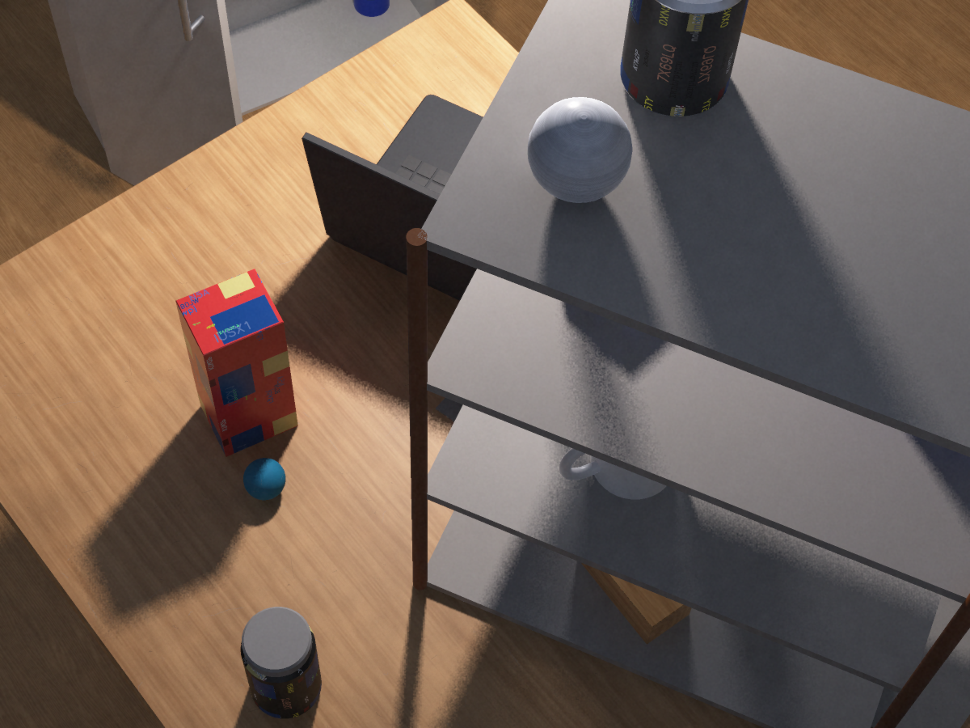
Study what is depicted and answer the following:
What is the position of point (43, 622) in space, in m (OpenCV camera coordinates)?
(-0.594, 0.347, 2.304)

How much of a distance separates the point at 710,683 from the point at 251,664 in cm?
41.2

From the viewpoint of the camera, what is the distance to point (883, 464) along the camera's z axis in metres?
1.230

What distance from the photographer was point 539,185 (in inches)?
43.93

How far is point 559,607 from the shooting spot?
1.565 meters

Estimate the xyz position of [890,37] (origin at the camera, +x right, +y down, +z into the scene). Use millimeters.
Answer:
(677, -545, 2861)

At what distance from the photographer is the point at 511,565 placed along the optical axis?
158.4cm

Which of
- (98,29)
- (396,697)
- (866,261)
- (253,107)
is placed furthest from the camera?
(253,107)

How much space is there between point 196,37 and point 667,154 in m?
1.218

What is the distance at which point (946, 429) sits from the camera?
103.4 centimetres

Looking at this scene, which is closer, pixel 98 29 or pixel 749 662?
pixel 749 662

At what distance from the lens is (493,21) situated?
112.36 inches

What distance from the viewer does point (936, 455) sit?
4.052 ft

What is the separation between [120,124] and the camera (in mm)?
2529

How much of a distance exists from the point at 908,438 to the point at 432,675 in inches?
20.35

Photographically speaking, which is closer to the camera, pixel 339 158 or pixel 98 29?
pixel 339 158

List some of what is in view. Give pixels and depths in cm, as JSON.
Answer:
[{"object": "ball", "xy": [264, 479], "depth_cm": 159.3}]

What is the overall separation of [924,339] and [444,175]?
821 mm
